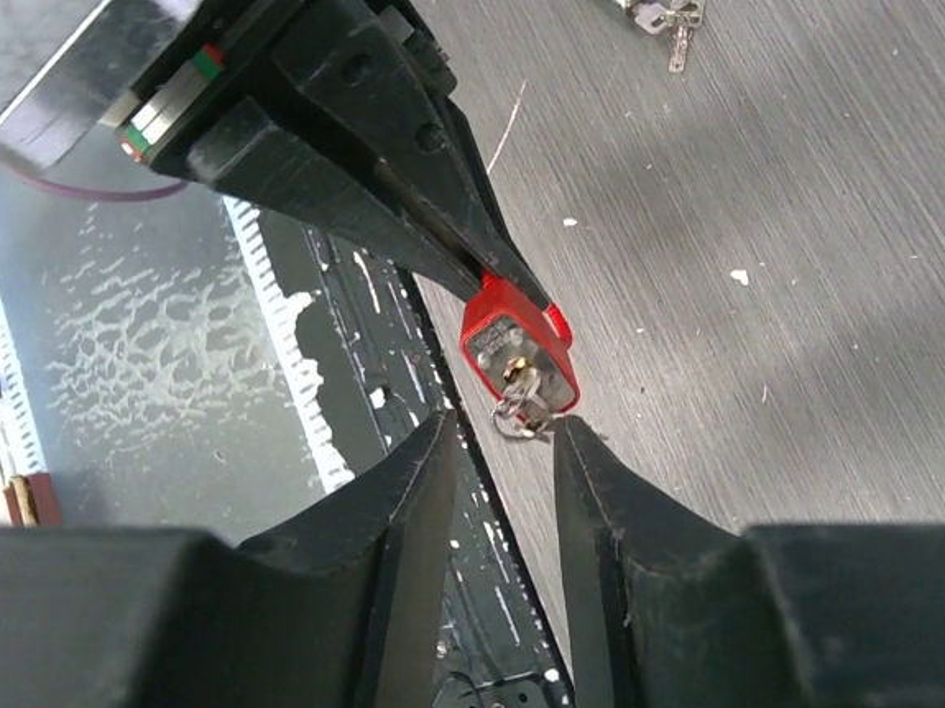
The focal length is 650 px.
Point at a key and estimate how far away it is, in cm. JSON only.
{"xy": [684, 13], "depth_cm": 35.9}
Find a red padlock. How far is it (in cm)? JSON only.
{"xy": [507, 334], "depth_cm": 16.1}
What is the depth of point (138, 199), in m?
0.571
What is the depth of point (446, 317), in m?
0.434
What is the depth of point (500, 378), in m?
0.162
